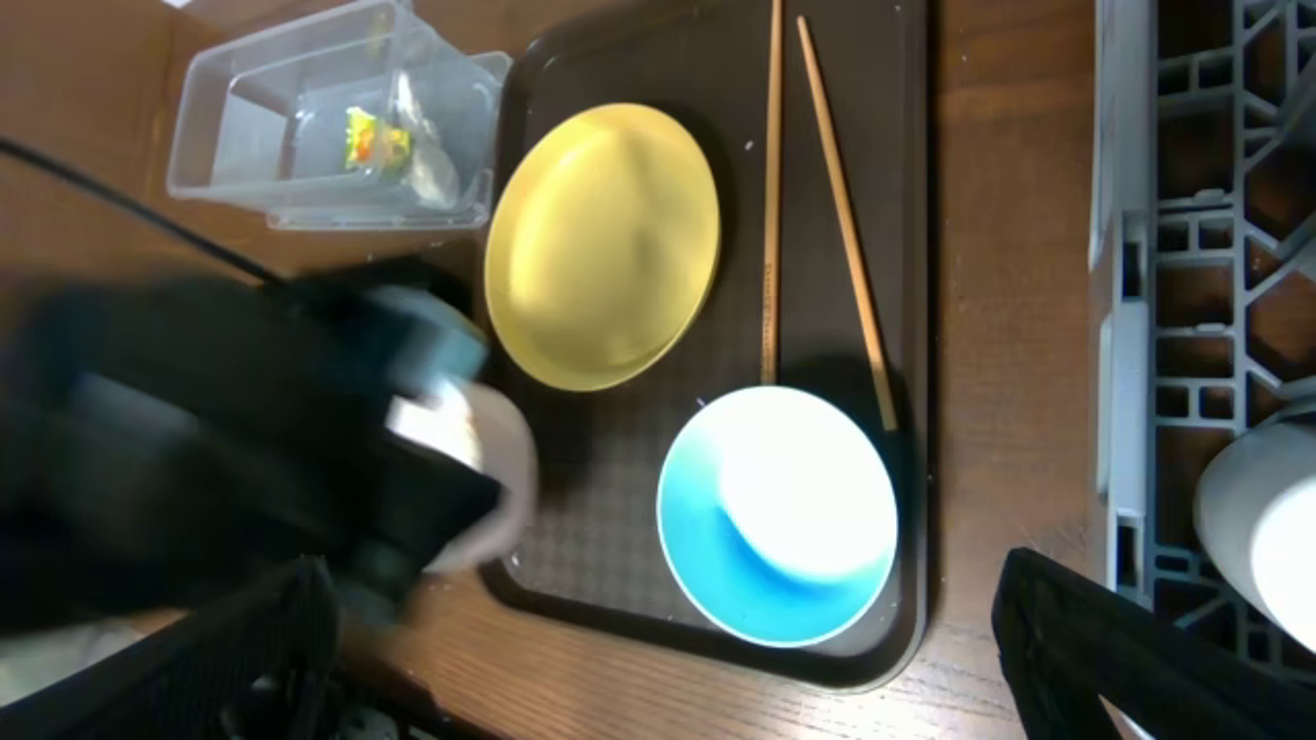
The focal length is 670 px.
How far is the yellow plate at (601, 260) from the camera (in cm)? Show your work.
Physical size ~ 18.1 cm
Edge pixels: (602, 107), (602, 387)
Size in the image = 387 - 107 = 280 px
Distance from the camera = focal length * physical size / size in the image = 670 * 18.1 / 280 = 43.3 cm
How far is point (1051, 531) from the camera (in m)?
0.29
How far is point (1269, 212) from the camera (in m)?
0.26
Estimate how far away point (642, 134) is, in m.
0.42
